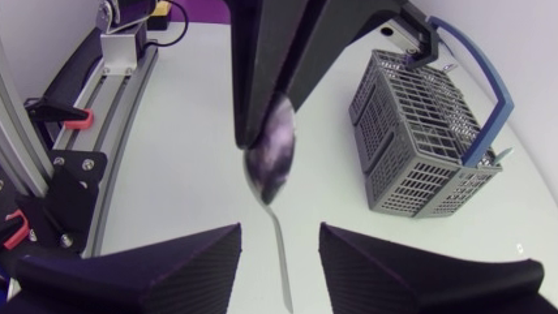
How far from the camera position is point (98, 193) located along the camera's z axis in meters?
0.263

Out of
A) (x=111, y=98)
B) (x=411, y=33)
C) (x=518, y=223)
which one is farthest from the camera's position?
(x=518, y=223)

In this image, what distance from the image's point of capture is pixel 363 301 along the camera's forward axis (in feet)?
0.208

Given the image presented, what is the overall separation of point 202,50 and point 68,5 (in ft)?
5.324

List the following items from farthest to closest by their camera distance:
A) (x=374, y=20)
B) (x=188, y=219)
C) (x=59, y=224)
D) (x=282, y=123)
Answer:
(x=188, y=219) > (x=59, y=224) > (x=374, y=20) > (x=282, y=123)

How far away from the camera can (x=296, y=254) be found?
30.9 centimetres

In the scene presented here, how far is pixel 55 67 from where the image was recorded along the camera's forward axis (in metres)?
1.405

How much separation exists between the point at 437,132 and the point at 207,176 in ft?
0.916

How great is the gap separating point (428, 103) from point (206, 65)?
14.63 inches

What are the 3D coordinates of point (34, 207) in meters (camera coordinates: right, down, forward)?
(-0.212, 0.045, 0.190)

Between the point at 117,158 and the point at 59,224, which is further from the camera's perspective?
the point at 117,158

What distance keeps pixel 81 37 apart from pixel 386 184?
2.164 metres

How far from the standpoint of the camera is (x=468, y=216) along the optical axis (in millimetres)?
393

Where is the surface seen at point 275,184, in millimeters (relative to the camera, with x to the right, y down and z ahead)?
(-1, 9, 94)

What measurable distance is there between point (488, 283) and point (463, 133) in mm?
345

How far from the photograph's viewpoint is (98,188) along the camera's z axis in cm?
26.6

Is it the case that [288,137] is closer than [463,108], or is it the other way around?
[288,137]

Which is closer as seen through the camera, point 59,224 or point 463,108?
point 59,224

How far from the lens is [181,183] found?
13.35 inches

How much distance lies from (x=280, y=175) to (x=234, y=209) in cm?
24.8

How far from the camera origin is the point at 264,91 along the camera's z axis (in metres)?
0.088

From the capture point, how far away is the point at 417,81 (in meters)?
0.375

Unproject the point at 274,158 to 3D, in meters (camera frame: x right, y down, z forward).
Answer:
(-0.001, 0.000, 0.090)
